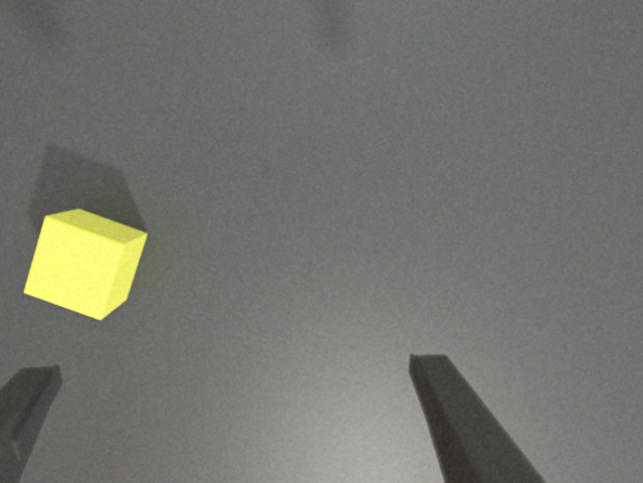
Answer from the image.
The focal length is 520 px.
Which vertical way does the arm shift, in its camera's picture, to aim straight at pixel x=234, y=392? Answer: down
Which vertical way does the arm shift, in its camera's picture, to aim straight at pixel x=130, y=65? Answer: up
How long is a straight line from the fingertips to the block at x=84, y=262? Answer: roughly 84 millimeters
